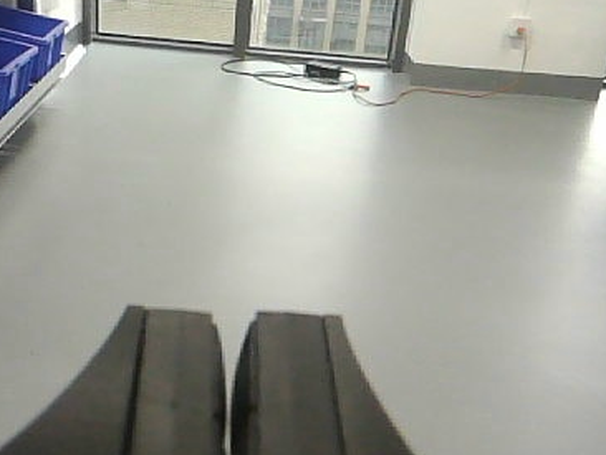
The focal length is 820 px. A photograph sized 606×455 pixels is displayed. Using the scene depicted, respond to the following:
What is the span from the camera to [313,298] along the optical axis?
1.963 metres

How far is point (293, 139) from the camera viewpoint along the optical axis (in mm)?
2699

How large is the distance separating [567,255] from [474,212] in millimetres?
267

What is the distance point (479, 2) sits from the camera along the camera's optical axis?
347.7cm

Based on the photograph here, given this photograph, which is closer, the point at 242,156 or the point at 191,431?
the point at 191,431

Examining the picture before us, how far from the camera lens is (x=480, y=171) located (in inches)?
105.11

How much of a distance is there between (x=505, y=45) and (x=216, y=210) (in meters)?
1.869

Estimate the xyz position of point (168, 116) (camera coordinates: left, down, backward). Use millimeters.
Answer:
(467, -385, -2807)

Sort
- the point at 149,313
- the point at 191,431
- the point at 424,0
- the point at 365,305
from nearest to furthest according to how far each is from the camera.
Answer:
the point at 191,431, the point at 149,313, the point at 365,305, the point at 424,0

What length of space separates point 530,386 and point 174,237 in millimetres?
917

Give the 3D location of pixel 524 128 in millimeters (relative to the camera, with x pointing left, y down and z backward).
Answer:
(-815, -374, -3179)

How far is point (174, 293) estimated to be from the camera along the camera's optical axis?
75.18 inches

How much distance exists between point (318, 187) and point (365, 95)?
0.954 meters

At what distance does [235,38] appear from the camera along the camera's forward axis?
336.0 cm

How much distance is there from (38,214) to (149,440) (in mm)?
2188

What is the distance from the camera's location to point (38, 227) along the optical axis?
83.08 inches

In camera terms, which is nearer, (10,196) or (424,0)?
(10,196)

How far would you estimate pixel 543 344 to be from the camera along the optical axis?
75.95 inches

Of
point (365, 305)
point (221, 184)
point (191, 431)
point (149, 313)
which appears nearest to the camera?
point (191, 431)

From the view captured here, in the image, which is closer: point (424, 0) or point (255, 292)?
point (255, 292)

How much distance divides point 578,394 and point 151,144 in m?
1.487

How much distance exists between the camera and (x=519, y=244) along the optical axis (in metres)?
2.298

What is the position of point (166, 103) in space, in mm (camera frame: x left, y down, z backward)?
(489, -447, -2904)
